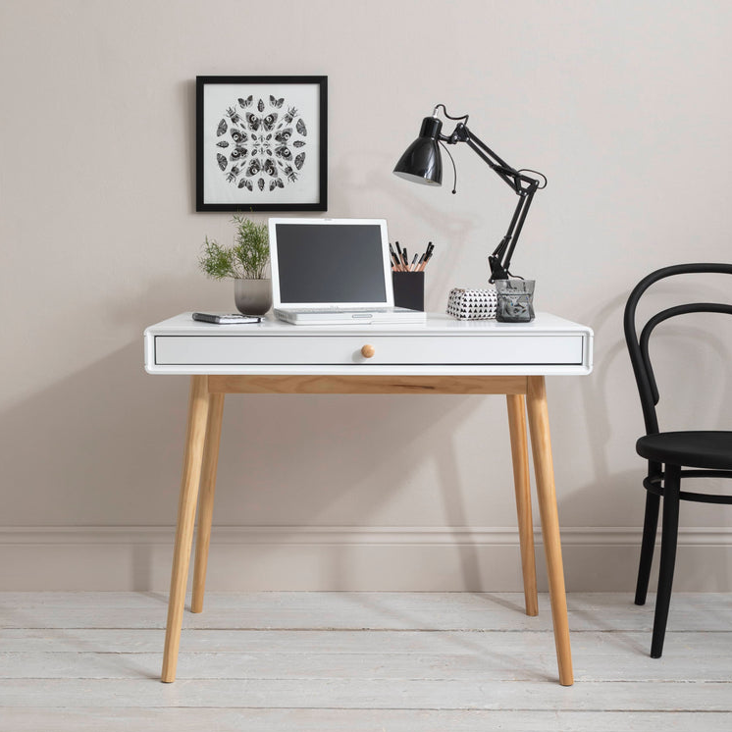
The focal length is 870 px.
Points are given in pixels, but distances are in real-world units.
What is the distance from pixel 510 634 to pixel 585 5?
1.62m

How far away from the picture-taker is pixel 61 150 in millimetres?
2306

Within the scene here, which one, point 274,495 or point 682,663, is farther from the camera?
point 274,495

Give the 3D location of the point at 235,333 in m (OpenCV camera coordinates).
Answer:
(-0.26, -0.07, 1.77)

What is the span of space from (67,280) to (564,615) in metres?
1.53

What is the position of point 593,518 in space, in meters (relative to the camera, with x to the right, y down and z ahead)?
(0.63, 0.42, 2.40)

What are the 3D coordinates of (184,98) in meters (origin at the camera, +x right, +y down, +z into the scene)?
(-0.48, -0.71, 2.30)

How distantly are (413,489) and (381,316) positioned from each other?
733 mm

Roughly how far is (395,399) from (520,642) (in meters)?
0.72

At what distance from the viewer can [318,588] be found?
7.80ft

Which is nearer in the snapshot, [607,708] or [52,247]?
[607,708]

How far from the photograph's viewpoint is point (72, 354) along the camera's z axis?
7.75ft

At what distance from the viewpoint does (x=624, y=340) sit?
2.38 metres

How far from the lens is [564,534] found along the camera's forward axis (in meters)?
2.40

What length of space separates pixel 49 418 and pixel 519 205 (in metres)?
1.38

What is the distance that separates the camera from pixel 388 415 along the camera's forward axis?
239 centimetres

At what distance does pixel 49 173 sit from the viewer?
7.58 ft

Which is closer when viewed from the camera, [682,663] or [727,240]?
[682,663]

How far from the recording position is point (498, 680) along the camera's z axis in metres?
1.83

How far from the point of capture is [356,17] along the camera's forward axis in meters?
2.28

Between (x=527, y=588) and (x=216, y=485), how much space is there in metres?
0.88
